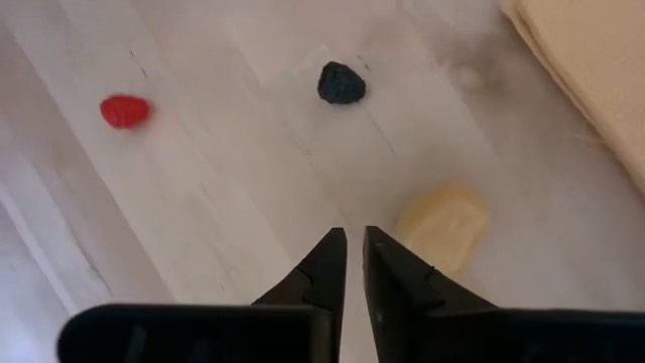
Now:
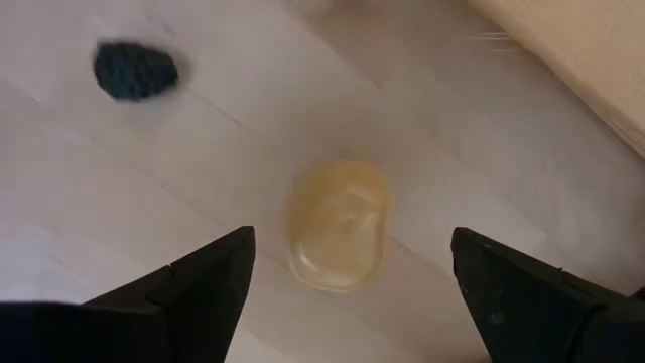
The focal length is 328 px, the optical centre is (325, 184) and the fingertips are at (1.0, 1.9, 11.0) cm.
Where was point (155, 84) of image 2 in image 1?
[349, 97]
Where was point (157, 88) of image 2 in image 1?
[349, 100]
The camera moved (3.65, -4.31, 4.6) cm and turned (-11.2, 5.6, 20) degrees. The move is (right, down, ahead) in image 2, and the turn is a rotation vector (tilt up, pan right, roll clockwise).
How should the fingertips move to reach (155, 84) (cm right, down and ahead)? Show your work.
Same point in image 1: (349, 97)
Lens distortion: small
Without the rotation = (349, 97) rotated by (11.2, -5.6, -20) degrees = (273, 27)
Shift in x = 273 - 155 = 118 px
Pixels from centre = 273 - 325 = -52 px
Depth = (focal length × move right - pixels from centre × move ahead) / shift = (328 × 3.65 - (-52) × 4.6) / 118 = (1197.2 - (-239.2)) / 118 = 1436.4 / 118 = 12.2 cm
Right of the camera = (x - centre x) × depth / focal length = (155 - 325) × 12.2 / 328 = -6.3 cm
Down from the camera = (y - centre y) × depth / focal length = (84 - 184) × 12.2 / 328 = -3.7 cm
From the fingertips = (right, down, depth) - fingertips = (-6.3, -3.7, 12.2) - (1.0, 1.9, 11.0) = (-7.3, -5.6, 1.2) cm
Between the fingers? no
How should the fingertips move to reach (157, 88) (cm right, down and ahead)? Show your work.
Same point in image 1: (349, 100)
Lens distortion: small
Without the rotation = (349, 100) rotated by (11.2, -5.6, -20) degrees = (274, 30)
Shift in x = 274 - 157 = 117 px
Pixels from centre = 274 - 325 = -51 px
Depth = (focal length × move right - pixels from centre × move ahead) / shift = (328 × 3.65 - (-51) × 4.6) / 117 = (1197.2 - (-234.6)) / 117 = 1431.8 / 117 = 12.2 cm
Right of the camera = (x - centre x) × depth / focal length = (157 - 325) × 12.2 / 328 = -6.2 cm
Down from the camera = (y - centre y) × depth / focal length = (88 - 184) × 12.2 / 328 = -3.6 cm
From the fingertips = (right, down, depth) - fingertips = (-6.2, -3.6, 12.2) - (1.0, 1.9, 11.0) = (-7.2, -5.5, 1.2) cm
Between the fingers? no
